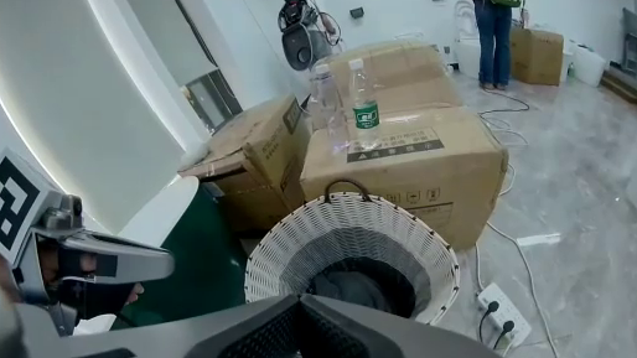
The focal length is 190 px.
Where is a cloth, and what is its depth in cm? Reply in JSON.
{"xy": [355, 288], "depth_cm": 57.1}
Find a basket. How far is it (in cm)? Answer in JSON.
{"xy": [360, 232], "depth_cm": 54.8}
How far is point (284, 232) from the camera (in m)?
0.515
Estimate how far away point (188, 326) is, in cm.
5.8
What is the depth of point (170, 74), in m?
0.891
